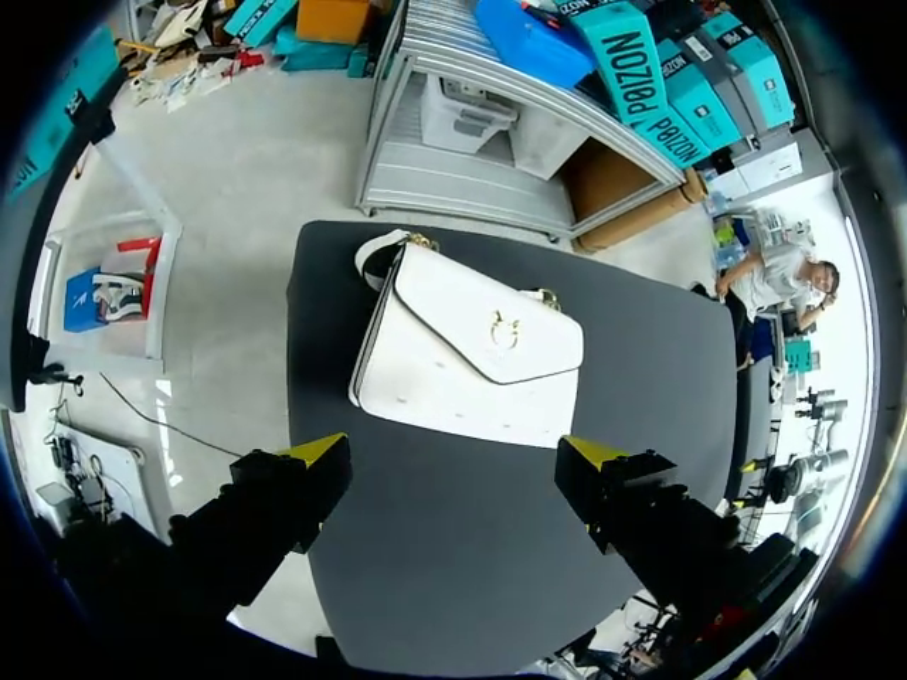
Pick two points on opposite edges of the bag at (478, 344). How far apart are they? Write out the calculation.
True size ≈ 12.8 cm
Endpoints: (450, 432), (500, 281)
Size in pixels = √((500 - 450)² + (432 - 281)²) = 159 px
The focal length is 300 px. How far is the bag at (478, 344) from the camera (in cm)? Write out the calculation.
Depth = focal length × true size / size in pixels = 300 × 12.8 / 159 = 24.2 cm
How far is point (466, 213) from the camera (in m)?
1.093
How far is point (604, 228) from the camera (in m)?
1.165
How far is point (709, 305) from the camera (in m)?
0.580
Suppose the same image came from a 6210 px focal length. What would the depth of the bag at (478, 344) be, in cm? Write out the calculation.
Depth = focal length × true size / size in pixels = 6210 × 12.8 / 159 = 499.9 cm
